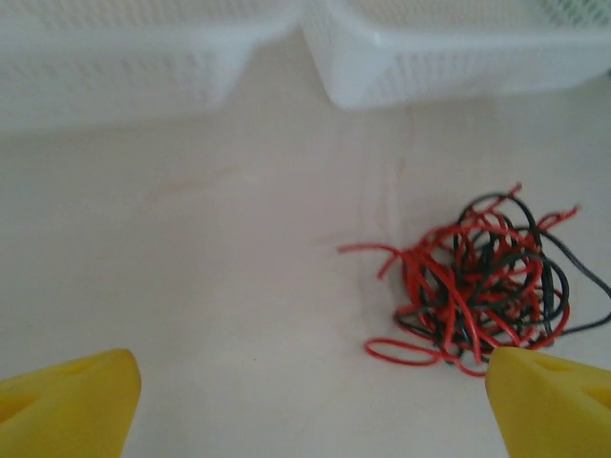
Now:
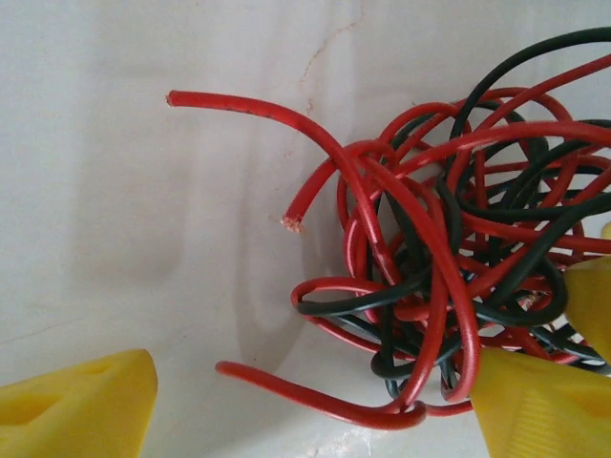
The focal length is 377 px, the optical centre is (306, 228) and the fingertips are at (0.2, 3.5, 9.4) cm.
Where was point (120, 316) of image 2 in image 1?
[320, 329]
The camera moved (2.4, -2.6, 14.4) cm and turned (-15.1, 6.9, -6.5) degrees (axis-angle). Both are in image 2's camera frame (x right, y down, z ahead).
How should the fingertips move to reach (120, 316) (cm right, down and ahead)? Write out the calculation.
Match in image 1: (320, 329)
Lens distortion: small
Corrected for the turn = (320, 329) rotated by (15.1, -6.9, 6.5) degrees = (269, 226)
Parallax in x = 269 - 120 = 149 px
Pixels from centre = 269 - 306 = -37 px
Depth = (focal length · move right - pixels from centre · move ahead) / parallax = (377 · 2.4 - (-37) · 14.4) / 149 = (904.8 - (-532.8)) / 149 = 1437.6 / 149 = 9.6 cm
Right of the camera = (x - centre x) · depth / focal length = (120 - 306) · 9.6 / 377 = -4.7 cm
Down from the camera = (y - centre y) · depth / focal length = (316 - 228) · 9.6 / 377 = 2.2 cm
From the fingertips = (right, down, depth) - fingertips = (-4.7, 2.2, 9.6) - (0.2, 3.5, 9.4) = (-4.9, -1.3, 0.2) cm
Between the fingers? maybe
